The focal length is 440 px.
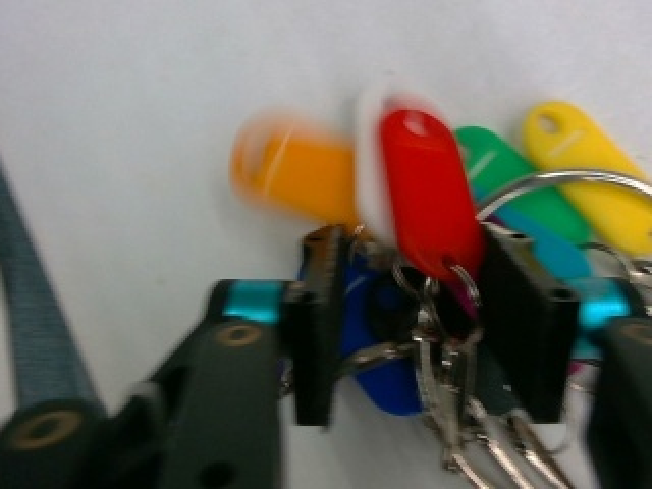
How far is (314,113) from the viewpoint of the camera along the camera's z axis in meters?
0.127

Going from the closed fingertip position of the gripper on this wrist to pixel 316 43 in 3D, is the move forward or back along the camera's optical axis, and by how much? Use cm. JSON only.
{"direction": "forward", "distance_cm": 1.8}

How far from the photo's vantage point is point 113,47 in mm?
138

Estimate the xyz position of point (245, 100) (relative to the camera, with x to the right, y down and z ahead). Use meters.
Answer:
(-0.023, -0.041, 0.130)

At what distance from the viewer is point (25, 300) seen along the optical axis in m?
0.195

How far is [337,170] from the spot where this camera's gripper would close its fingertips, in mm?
30

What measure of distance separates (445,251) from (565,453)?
5.4 cm

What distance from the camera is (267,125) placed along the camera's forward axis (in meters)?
0.127

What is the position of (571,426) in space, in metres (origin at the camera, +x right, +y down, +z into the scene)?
(0.054, 0.040, 0.093)

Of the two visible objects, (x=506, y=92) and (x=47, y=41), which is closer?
(x=506, y=92)

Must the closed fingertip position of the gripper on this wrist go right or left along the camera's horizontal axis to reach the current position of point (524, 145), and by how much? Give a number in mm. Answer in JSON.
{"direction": "right", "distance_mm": 33}

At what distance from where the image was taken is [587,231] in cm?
10.5

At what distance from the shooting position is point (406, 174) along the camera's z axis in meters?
0.095

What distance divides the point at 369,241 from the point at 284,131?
0.042 m

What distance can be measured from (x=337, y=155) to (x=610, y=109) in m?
0.077

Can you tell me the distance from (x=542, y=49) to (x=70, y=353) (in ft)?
0.675

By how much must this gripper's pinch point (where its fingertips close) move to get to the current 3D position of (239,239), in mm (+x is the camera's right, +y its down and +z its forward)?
(-43, -8, 15)

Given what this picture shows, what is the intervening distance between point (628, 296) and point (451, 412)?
0.041m

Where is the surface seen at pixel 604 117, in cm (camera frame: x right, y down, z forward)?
(7.7, -3.5, 11.5)

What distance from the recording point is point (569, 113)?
10.9cm

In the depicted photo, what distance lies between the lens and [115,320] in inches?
5.11

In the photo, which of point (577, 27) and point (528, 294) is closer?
point (528, 294)

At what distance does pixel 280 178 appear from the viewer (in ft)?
0.381

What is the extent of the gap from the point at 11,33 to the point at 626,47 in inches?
7.15

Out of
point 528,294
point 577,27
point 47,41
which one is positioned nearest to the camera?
point 528,294

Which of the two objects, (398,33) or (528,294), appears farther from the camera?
(398,33)

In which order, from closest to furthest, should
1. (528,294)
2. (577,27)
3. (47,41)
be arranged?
1. (528,294)
2. (577,27)
3. (47,41)
